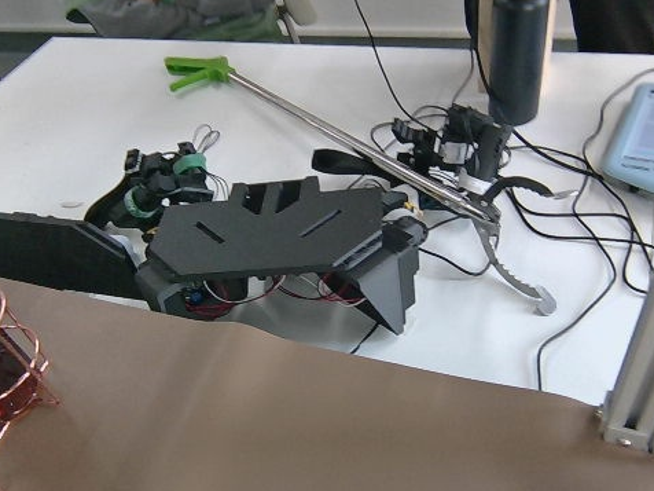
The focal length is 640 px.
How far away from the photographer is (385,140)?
938 mm

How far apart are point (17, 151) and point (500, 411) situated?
92.9cm

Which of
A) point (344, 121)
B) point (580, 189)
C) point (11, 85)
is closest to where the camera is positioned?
point (580, 189)

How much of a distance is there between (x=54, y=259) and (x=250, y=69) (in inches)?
22.34

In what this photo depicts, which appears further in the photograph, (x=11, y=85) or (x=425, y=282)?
(x=11, y=85)

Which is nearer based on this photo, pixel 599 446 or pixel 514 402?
pixel 599 446

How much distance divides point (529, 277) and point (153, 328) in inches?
16.44

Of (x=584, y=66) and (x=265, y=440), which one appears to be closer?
(x=265, y=440)

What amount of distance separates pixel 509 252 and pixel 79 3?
3.778 feet

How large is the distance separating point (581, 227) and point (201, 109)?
640mm

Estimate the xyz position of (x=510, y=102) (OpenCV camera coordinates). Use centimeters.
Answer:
(25.4, -19.7, 89.2)

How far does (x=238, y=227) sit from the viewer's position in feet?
2.189

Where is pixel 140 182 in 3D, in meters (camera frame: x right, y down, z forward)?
(-0.234, -0.079, 0.799)

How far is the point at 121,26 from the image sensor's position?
1419mm

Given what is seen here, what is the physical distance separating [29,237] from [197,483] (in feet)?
1.220

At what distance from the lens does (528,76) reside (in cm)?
86.5

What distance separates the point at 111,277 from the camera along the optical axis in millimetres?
714

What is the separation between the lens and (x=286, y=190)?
708 mm

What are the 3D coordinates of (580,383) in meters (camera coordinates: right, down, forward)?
(0.248, 0.135, 0.621)

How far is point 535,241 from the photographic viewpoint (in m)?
0.763

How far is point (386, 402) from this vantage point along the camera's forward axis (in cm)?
52.1

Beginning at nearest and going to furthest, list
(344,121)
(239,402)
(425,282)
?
1. (239,402)
2. (425,282)
3. (344,121)

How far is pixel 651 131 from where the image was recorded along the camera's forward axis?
32.20 inches
